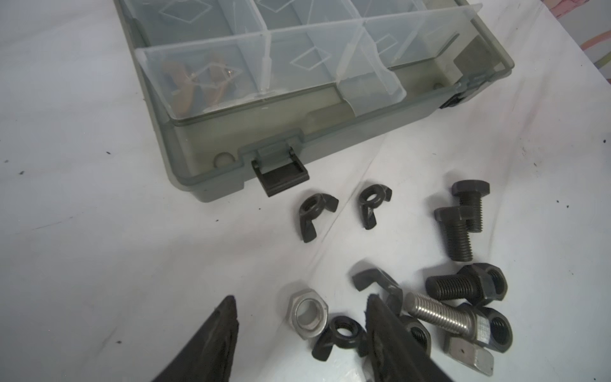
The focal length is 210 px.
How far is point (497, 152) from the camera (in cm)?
23.0
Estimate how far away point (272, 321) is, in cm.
13.7
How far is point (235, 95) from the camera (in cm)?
16.2
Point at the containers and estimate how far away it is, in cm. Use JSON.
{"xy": [297, 60], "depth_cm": 15.8}
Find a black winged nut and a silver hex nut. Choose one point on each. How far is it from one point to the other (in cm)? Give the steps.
Black winged nut: pixel (340, 336), depth ≈ 13.0 cm
Silver hex nut: pixel (309, 317), depth ≈ 13.6 cm
Offset in the image plane ≈ 2.0 cm
Depth offset = 13.6 − 13.0 = 0.6 cm
Straight-line distance = √(offset in the image plane² + depth offset²) = √(2.0² + 0.6²) = 2.1 cm
